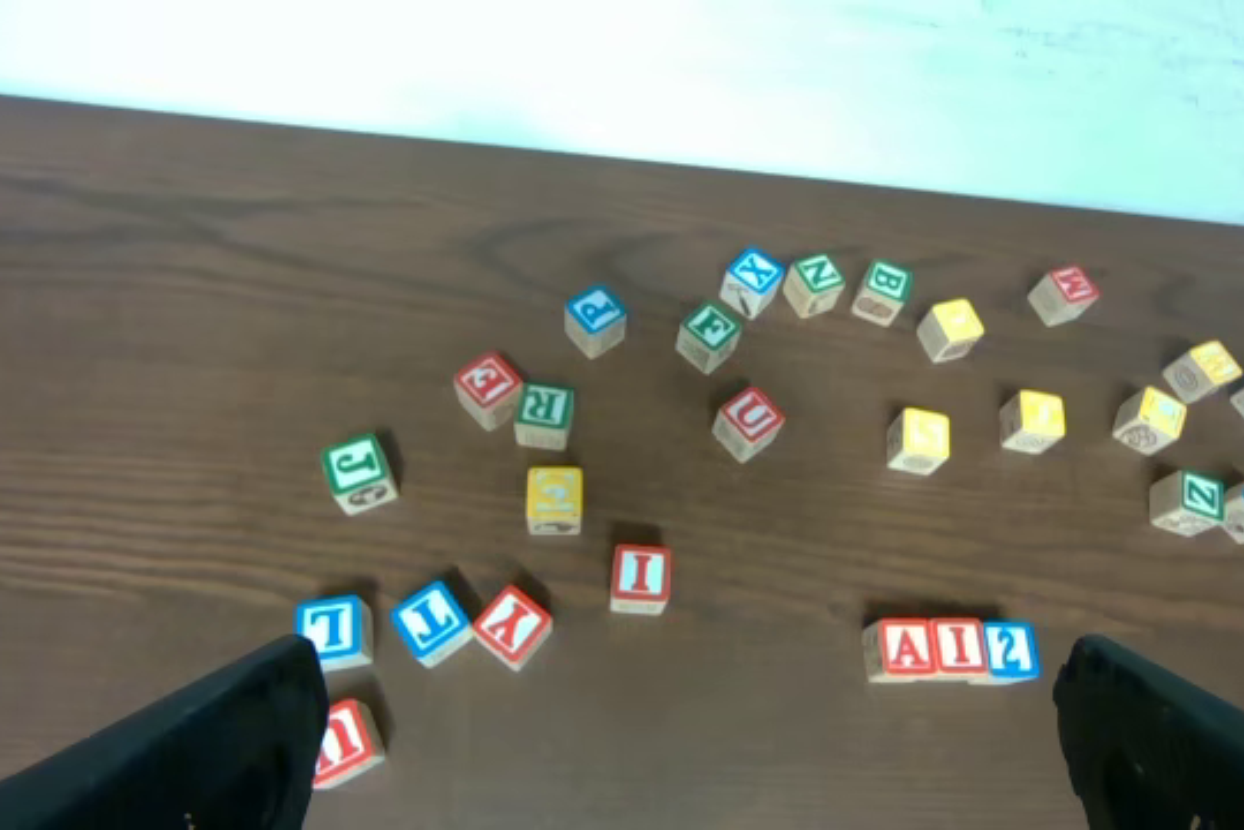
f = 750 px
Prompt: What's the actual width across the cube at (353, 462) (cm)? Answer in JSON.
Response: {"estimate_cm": 3.2}

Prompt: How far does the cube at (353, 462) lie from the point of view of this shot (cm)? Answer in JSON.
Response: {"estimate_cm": 41.2}

